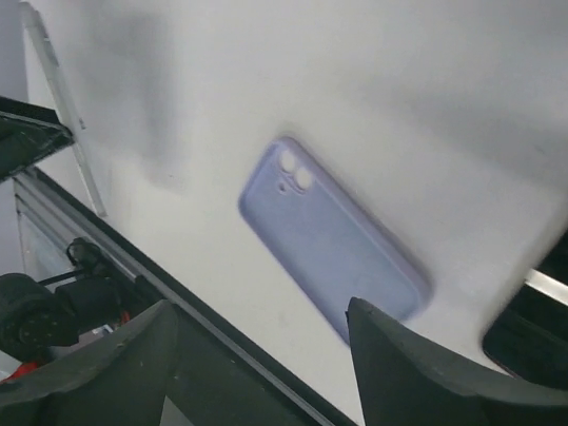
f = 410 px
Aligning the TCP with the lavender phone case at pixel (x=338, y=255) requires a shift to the right.
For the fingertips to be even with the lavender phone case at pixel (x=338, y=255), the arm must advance 0.10 meters.
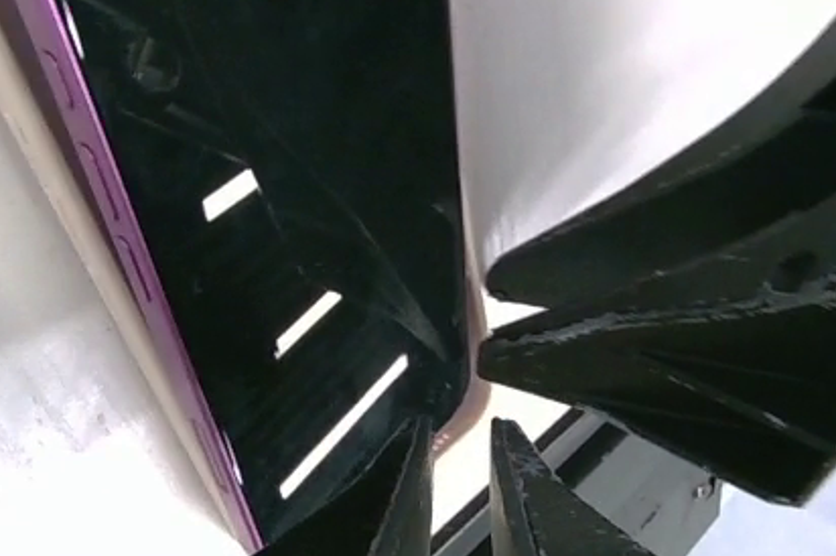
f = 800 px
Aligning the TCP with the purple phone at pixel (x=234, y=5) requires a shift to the left.
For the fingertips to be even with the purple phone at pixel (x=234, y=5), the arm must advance 0.02 meters.
